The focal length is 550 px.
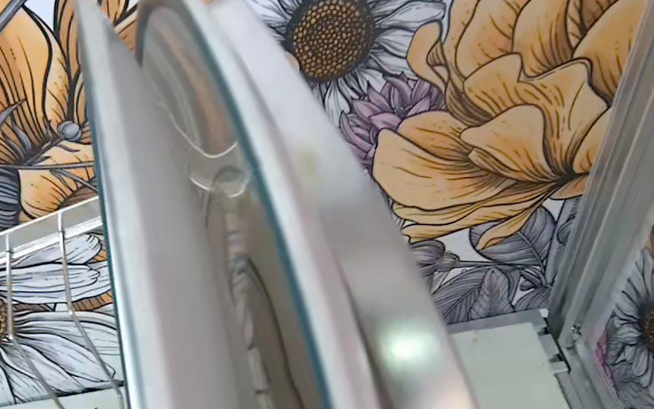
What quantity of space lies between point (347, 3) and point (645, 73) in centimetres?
20.3

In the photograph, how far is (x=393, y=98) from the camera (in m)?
0.403

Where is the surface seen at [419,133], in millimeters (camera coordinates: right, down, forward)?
(64, -44, 425)

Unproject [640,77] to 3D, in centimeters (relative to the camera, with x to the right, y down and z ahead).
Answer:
(20.1, -7.2, 41.0)

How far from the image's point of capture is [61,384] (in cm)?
54.2

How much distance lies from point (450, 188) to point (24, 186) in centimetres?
32.8

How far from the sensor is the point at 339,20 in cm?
36.2

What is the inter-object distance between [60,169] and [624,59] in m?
0.393

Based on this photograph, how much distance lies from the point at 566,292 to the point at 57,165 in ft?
1.511

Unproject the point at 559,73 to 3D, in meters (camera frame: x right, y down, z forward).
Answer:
(0.152, -0.077, 0.416)

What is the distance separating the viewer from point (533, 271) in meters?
0.548

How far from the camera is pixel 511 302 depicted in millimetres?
572

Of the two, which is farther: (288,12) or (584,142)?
(584,142)

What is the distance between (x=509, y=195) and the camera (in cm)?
48.1

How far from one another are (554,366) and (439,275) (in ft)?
0.437

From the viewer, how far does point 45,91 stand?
1.146 ft

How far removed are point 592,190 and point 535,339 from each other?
0.467ft

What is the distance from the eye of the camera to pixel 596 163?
469 mm

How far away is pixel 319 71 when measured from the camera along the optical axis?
38.0 cm
